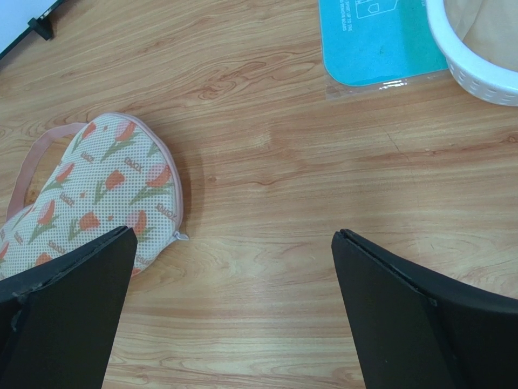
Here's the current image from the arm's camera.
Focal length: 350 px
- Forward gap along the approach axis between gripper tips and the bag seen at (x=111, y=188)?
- 0.144 m
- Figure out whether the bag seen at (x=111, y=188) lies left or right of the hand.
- left
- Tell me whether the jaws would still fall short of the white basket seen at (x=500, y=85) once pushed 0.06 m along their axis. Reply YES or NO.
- YES
